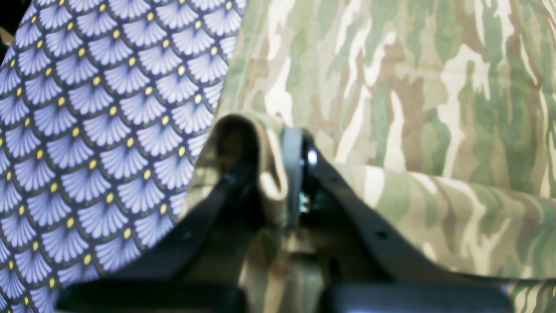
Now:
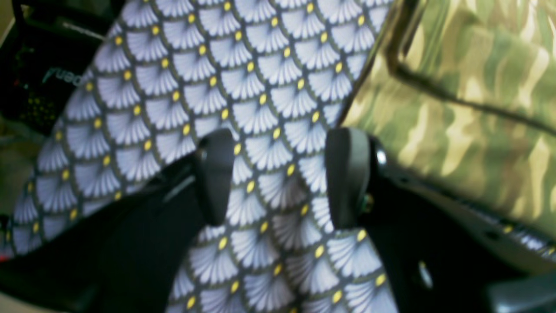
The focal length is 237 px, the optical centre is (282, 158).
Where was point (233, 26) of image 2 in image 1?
[44, 174]
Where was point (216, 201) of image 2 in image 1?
on the gripper
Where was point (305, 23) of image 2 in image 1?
[123, 157]
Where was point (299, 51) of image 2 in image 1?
[119, 193]
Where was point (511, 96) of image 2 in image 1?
hidden
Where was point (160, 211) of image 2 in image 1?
on the gripper
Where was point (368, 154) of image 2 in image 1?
moved
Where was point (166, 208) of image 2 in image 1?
on the gripper
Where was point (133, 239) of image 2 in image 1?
on the gripper
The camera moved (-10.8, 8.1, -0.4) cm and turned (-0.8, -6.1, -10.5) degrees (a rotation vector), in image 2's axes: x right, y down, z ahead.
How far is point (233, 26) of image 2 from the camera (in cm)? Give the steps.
In image 1: (44, 174)
Lens distortion: small
Without the rotation = (44, 174) rotated by (0.8, 6.1, 10.5) degrees = (91, 132)
Parallax in x = 91 - 233 = -142 px
Pixels from centre = 91 - 282 = -191 px
Depth = (focal length * move right - pixels from centre * move ahead) / parallax = (237 * (-10.8) - (-191) * (-0.4)) / (-142) = (-2559.6 - 76.4) / (-142) = -2636 / (-142) = 18.6 cm
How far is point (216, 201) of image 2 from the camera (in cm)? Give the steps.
In image 1: it moves with the camera, so can't triangulate
Depth by eye ~ 9.2 cm
